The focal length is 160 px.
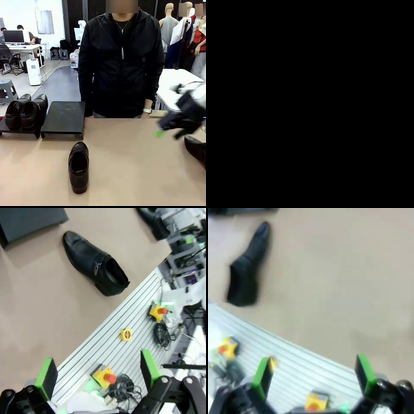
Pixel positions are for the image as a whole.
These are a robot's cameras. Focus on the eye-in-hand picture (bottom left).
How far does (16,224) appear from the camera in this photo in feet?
1.066

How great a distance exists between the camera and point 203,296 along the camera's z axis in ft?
2.376

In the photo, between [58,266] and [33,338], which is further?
[58,266]

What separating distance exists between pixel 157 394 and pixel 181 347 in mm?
1581

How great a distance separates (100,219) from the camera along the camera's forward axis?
1.952ft

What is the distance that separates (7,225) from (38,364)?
390mm

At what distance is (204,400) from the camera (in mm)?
68

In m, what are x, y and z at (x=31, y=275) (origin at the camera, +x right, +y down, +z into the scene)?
(-0.205, -0.104, 0.409)

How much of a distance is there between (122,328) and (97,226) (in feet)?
1.602

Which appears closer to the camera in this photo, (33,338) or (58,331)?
(33,338)

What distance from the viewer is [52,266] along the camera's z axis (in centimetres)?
45.1

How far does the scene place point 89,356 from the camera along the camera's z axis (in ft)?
2.113

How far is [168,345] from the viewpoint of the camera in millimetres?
965

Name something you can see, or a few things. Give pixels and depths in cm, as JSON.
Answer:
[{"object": "ribbed metal ledge", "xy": [125, 315], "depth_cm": 79.2}]

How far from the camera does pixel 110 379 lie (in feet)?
1.888

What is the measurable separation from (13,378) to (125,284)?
0.440 meters

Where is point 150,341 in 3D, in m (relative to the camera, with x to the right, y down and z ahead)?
(0.283, 0.181, 0.889)

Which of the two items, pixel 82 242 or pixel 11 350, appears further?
pixel 82 242
